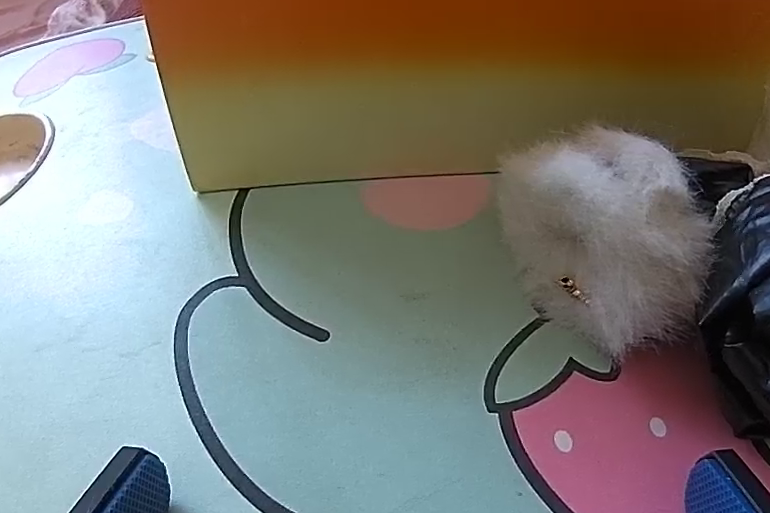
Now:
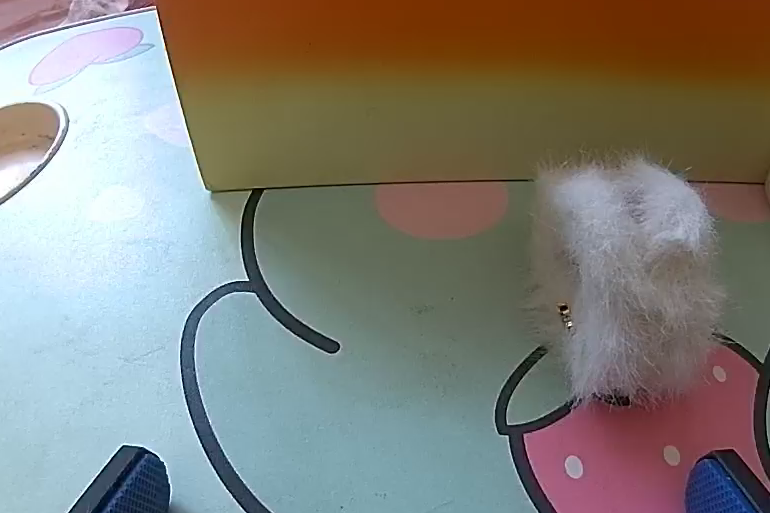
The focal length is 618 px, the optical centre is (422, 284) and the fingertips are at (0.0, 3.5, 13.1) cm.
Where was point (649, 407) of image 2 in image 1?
[634, 382]
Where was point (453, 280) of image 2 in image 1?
[441, 268]
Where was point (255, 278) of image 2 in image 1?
[245, 273]
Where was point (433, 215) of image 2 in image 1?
[419, 207]
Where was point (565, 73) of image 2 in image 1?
[537, 68]
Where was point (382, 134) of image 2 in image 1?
[364, 131]
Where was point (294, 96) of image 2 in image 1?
[275, 99]
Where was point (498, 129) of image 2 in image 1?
[480, 120]
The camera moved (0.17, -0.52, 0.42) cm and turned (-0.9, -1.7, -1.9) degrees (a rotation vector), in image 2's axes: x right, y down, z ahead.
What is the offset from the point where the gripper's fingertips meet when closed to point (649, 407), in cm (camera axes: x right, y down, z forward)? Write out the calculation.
Match in image 1: (634, 382)
Lens distortion: noticeable, but triangulation still works here
Corrected for the turn = (634, 382) rotated by (0.9, 1.7, 1.9) degrees = (651, 380)
Shift in y = 380 - 407 = -27 px
Pixels from centre = 380 - 284 = 96 px
Depth = (focal length * move down - pixels from centre * move ahead) / shift = (618 * (-0.52) - 96 * 0.42) / (-27) = (-321.36 - 40.32) / (-27) = -361.68 / (-27) = 13.4 cm
Right of the camera ≈ 5.2 cm
Down from the camera ≈ 2.8 cm
Offset = (right, down, depth) - fingertips = (5.2, 2.8, 13.4) - (0.0, 3.5, 13.1) = (5.2, -0.7, 0.3) cm
Between the fingers? no
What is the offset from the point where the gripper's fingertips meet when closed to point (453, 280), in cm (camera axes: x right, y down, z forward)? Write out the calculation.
Match in image 1: (441, 268)
Lens distortion: small
Corrected for the turn = (441, 268) rotated by (0.9, 1.7, 1.9) degrees = (460, 259)
Shift in y = 259 - 280 = -21 px
Pixels from centre = 259 - 284 = -25 px
Depth = (focal length * move down - pixels from centre * move ahead) / shift = (618 * (-0.52) - (-25) * 0.42) / (-21) = (-321.36 - (-10.5)) / (-21) = -310.86 / (-21) = 14.8 cm
Right of the camera = (x - centre x) * depth / focal length = (453 - 422) * 14.8 / 618 = 0.7 cm
Down from the camera = (y - centre y) * depth / focal length = (280 - 284) * 14.8 / 618 = -0.1 cm
Offset = (right, down, depth) - fingertips = (0.7, -0.1, 14.8) - (0.0, 3.5, 13.1) = (0.7, -3.6, 1.7) cm
Between the fingers? no
